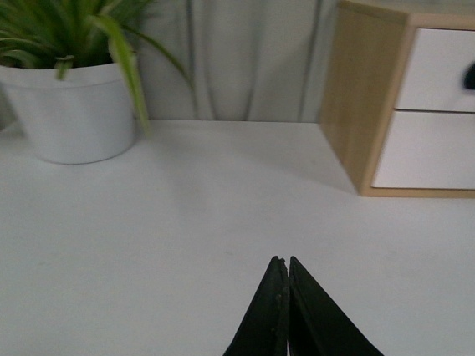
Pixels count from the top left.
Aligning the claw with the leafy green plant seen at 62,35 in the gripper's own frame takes 8.9 in left and 1.8 in up.
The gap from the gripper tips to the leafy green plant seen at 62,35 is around 16.7 in.
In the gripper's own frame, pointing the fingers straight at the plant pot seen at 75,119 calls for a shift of 9.2 in left and 2.0 in down.
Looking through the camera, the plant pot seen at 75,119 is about 17.0 in away.
